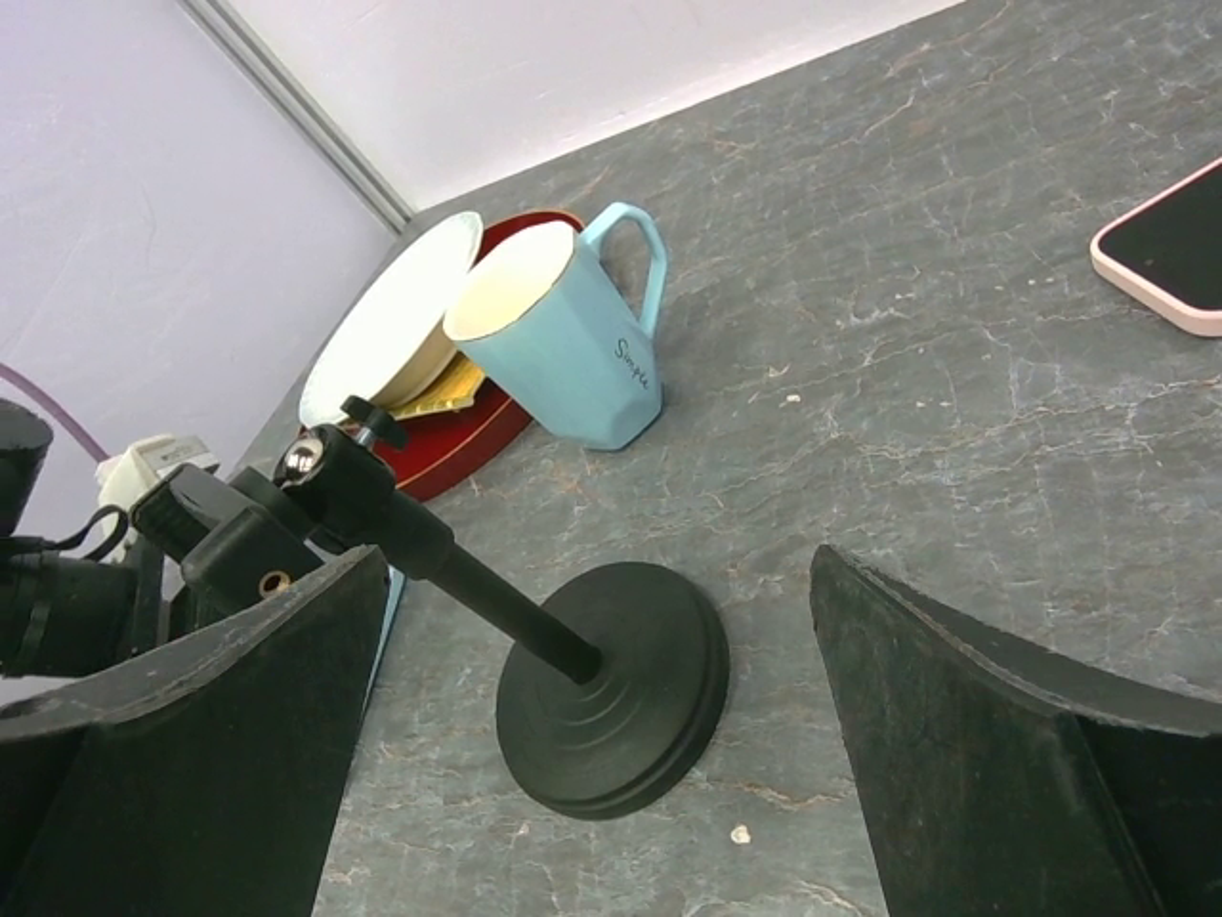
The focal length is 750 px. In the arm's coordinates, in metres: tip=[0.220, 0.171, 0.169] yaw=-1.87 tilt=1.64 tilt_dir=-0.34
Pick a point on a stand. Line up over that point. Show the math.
Stand: at (611, 688)
Going straight down, the gripper lands at: (863, 811)
Error right in the picture ≈ -0.083 m
Error up in the picture ≈ 0.059 m
Picture right, in the arm's axes = (cos(yaw), sin(yaw)) = (cos(-1.87), sin(-1.87)) = (-0.295, -0.956)
Picture up, in the arm's axes = (-sin(yaw), cos(yaw)) = (0.956, -0.295)
Move = error right × picture right + error up × picture up = -0.083 × (-0.295, -0.956) + 0.059 × (0.956, -0.295) = (0.081, 0.062) m
Target = tip + move = (0.220, 0.171) + (0.081, 0.062) = (0.301, 0.233) m
Distance to move = √(0.081² + 0.062²) = 0.102 m
Lined up already (within 0.02 m)? 0.102 ≥ 0.02, so no
